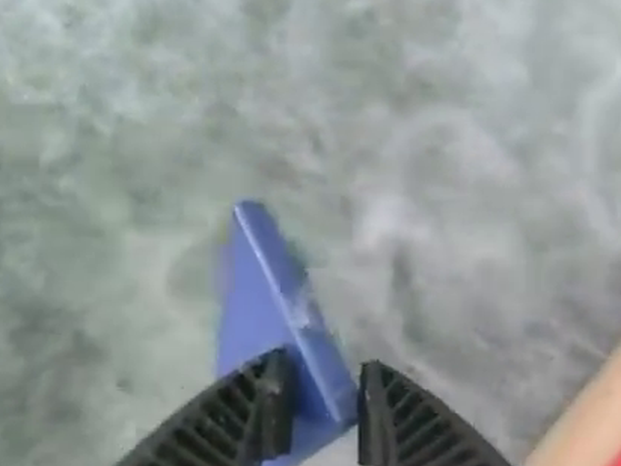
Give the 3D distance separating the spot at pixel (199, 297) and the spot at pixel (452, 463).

Measured point to point, the spot at pixel (199, 297) and the spot at pixel (452, 463) are 6.3 cm apart.

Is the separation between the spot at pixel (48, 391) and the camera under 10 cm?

No

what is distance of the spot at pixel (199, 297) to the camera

Looking through the camera, the spot at pixel (199, 297) is about 13.8 cm away.

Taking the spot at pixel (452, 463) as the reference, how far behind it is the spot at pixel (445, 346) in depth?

Taking the spot at pixel (452, 463) as the reference, the spot at pixel (445, 346) is farther away by 3.9 cm.

